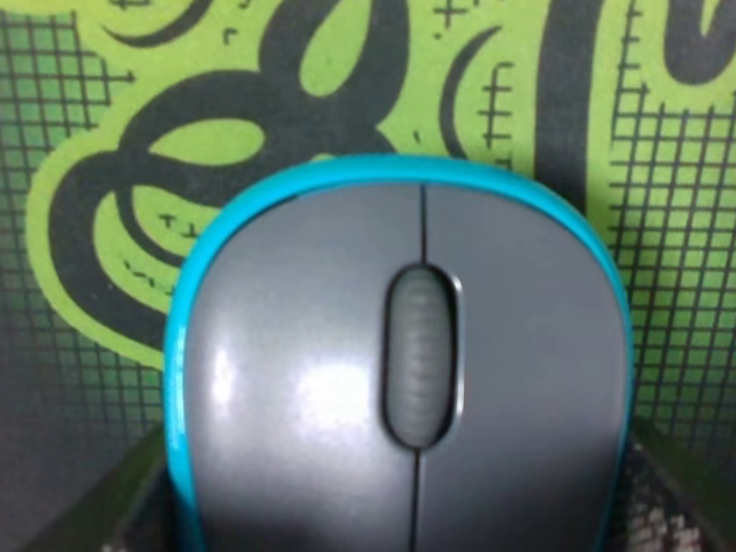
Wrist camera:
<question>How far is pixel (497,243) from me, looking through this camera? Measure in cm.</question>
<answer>10.9 centimetres.</answer>
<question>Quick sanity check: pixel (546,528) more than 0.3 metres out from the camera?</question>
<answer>No.</answer>
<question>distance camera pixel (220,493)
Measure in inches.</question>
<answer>4.3 inches.</answer>
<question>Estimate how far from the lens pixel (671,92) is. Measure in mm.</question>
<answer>124 millimetres.</answer>
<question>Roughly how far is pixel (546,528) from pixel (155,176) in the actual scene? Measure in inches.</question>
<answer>3.1 inches.</answer>
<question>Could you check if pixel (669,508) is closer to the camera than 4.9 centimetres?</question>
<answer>No.</answer>
